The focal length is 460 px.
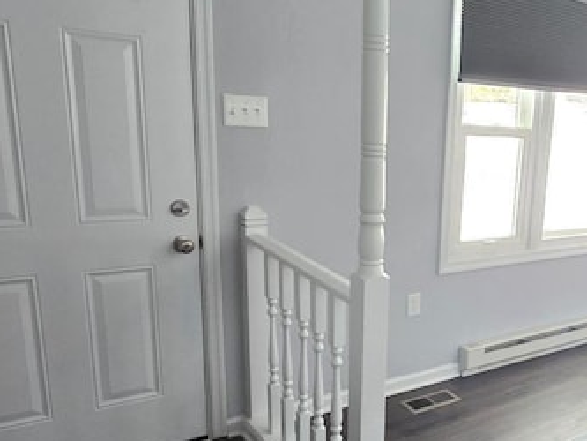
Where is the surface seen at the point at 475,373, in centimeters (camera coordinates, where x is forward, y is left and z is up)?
(260, -103, -84)

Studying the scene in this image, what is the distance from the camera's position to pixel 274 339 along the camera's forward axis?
73.5 inches

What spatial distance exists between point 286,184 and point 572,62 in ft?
6.04

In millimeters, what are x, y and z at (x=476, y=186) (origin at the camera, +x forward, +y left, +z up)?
(2482, -1042, 202)

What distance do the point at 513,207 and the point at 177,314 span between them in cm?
195

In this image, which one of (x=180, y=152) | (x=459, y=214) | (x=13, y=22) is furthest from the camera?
(x=459, y=214)

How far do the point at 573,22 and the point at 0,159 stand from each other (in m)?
2.81

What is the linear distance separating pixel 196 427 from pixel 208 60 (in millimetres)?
1486

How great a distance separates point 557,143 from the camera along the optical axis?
2.65 meters

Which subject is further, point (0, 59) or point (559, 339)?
point (559, 339)

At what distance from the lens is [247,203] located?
75.2 inches

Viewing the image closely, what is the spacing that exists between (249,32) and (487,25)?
1236 millimetres

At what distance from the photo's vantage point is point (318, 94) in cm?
192

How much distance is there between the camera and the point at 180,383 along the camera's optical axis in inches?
77.5

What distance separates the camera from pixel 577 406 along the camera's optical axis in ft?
7.57

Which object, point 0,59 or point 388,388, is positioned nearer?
point 0,59

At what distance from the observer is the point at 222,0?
1.68 meters

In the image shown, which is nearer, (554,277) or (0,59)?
(0,59)

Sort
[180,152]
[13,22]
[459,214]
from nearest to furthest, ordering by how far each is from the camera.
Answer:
[13,22] → [180,152] → [459,214]

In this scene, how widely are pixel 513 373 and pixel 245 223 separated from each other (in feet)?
6.03

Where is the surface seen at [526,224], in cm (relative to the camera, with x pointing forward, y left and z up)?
(262, -139, -2)

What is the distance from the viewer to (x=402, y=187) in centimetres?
220

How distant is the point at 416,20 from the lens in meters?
2.02
